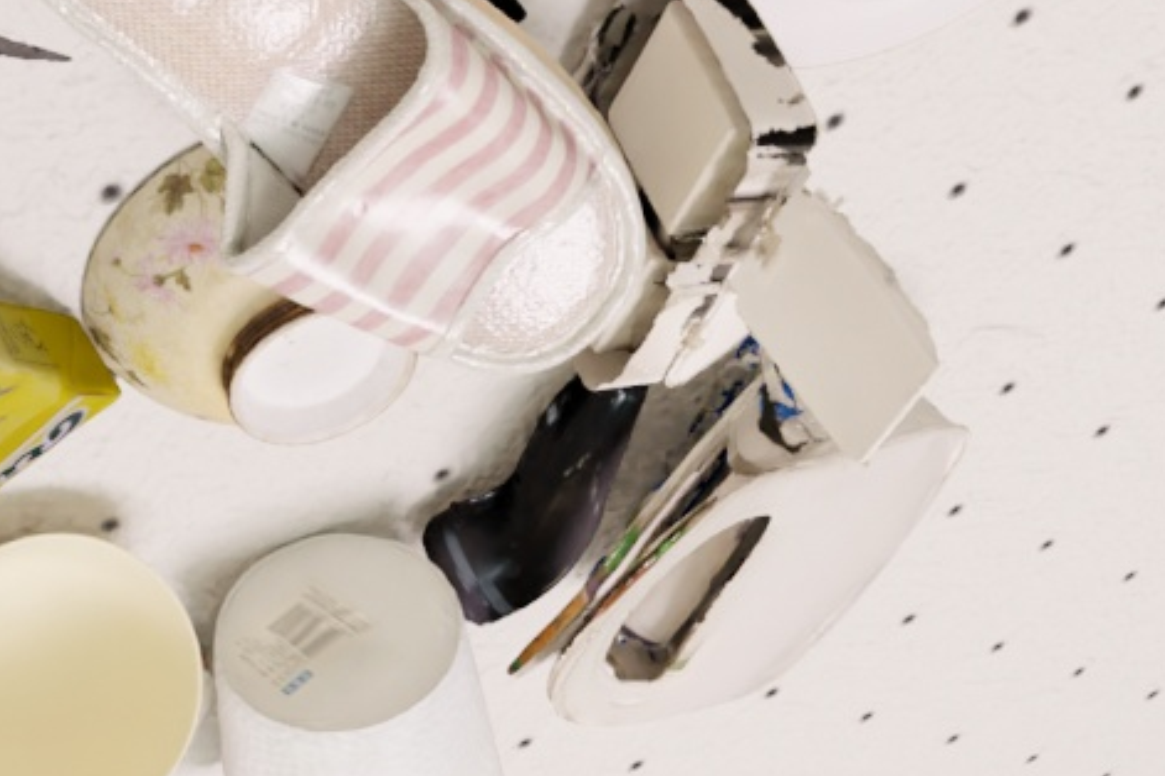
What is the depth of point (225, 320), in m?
0.792
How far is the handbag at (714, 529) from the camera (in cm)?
98.1
